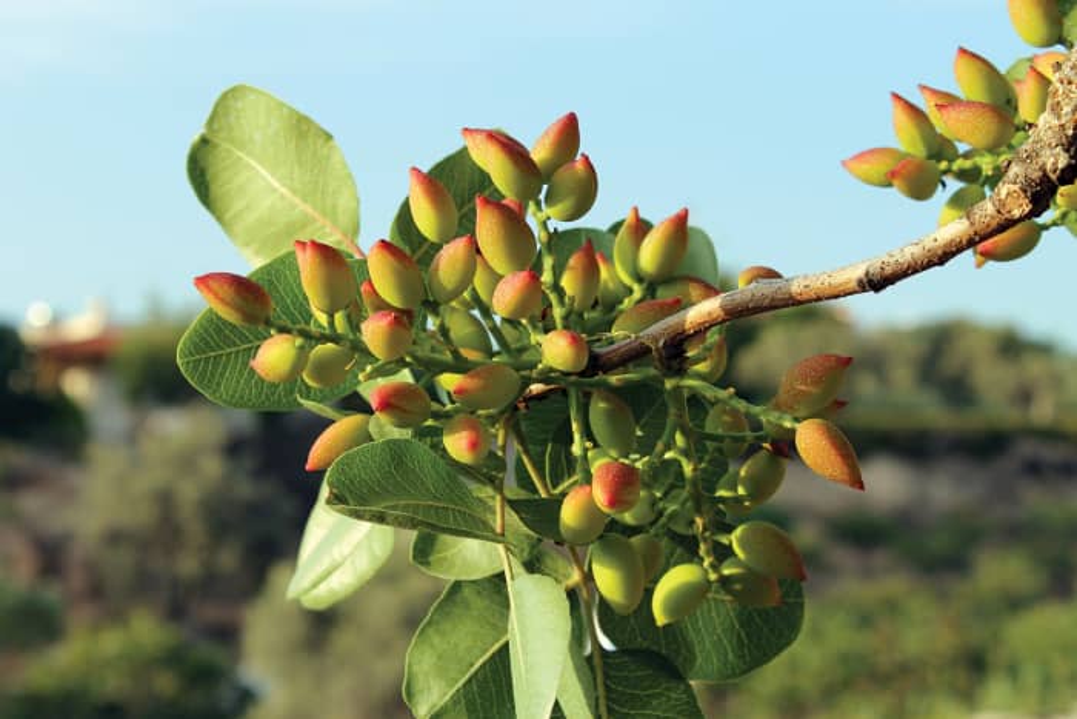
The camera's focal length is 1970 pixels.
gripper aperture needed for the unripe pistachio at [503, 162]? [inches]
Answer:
0.4
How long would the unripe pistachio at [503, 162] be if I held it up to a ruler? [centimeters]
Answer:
2.4
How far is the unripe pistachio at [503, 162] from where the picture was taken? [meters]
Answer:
0.478
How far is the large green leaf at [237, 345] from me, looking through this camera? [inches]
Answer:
19.2
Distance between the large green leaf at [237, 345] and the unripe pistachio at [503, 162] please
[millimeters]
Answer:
80
